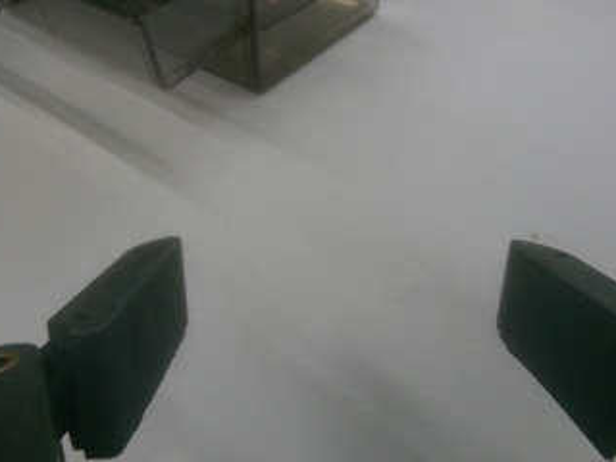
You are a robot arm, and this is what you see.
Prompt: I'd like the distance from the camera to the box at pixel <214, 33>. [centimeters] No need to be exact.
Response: 20 centimeters

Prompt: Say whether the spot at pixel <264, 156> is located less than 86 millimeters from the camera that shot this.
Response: no

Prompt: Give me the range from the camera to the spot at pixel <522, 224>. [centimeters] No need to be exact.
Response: 19 centimeters

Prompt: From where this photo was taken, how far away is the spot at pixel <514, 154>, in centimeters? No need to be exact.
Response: 22 centimeters

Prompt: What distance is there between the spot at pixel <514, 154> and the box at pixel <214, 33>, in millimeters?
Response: 164 millimeters

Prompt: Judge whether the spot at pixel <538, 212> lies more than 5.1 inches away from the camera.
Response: yes

